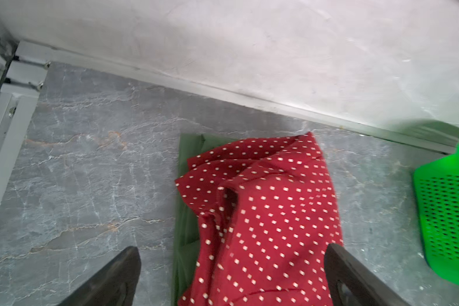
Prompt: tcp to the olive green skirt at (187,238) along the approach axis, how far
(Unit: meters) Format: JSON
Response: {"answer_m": 0.101}

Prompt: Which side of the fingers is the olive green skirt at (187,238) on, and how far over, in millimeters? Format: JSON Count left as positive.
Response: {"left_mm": 55}

